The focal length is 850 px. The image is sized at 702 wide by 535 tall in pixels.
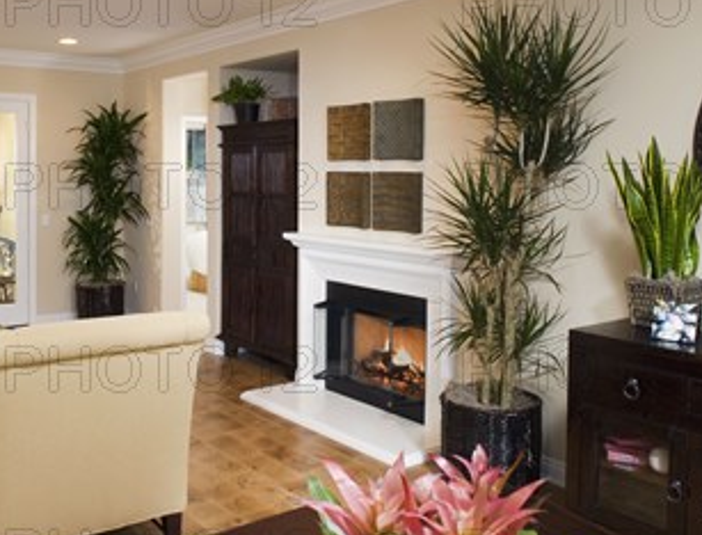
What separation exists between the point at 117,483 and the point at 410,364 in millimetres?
2556

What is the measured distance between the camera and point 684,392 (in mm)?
3088

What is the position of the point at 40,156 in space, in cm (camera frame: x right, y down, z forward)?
(-283, -101, 744)

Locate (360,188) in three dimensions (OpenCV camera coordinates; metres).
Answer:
(0.04, -0.47, 5.18)

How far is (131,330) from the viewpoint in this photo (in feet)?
8.69

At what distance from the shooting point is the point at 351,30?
519 centimetres

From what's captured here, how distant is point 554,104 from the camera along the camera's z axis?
12.6ft

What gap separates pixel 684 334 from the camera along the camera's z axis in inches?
128

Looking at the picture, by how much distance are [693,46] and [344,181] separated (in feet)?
7.12

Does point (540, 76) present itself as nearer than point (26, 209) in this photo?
Yes

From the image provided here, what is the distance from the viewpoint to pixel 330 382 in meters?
5.67

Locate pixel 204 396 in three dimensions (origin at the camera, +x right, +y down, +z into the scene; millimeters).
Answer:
(-970, 853, 5481)

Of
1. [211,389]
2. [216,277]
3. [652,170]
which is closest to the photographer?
[652,170]

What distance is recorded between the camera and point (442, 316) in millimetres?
4590

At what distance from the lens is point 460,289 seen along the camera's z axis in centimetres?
439

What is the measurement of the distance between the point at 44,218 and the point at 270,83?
254 centimetres

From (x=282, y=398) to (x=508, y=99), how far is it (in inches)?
96.1

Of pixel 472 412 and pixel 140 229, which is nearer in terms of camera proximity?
pixel 472 412

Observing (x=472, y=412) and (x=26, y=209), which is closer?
(x=472, y=412)

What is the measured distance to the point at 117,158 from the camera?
24.4 feet

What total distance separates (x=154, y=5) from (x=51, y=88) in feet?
8.34

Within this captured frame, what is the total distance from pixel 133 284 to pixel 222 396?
264 cm

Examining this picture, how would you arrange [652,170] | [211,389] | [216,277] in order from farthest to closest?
[216,277] > [211,389] > [652,170]
